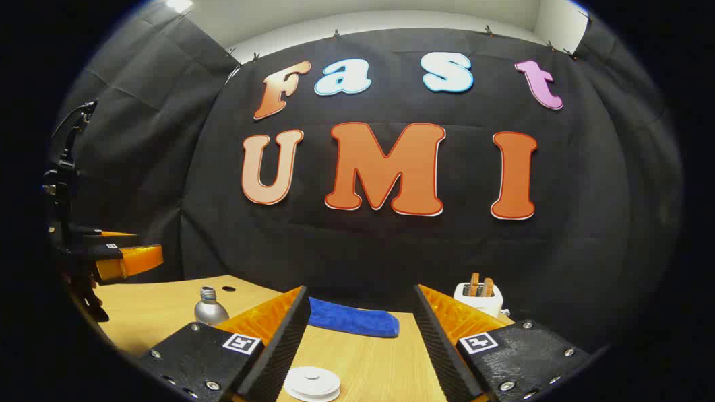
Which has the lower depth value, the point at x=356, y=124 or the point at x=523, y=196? the point at x=523, y=196
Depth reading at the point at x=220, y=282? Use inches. 28.3 in
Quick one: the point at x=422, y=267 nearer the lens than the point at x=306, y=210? yes
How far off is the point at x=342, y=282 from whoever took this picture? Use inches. 27.0 in
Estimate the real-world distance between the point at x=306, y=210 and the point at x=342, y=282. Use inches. 12.1 in
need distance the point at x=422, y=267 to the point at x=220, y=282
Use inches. 31.4 in
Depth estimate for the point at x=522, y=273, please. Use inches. 19.6 in
